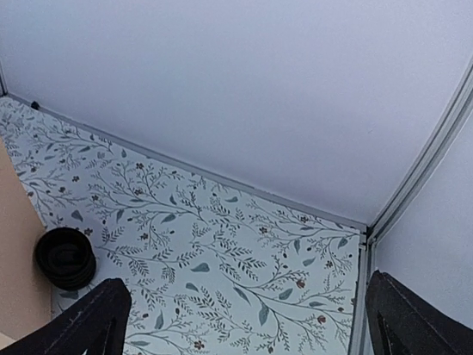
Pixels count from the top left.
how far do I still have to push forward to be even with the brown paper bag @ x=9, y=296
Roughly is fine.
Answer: Around 3 in.
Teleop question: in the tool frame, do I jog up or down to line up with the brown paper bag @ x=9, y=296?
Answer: Down.
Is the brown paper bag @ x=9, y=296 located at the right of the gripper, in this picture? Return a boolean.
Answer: False
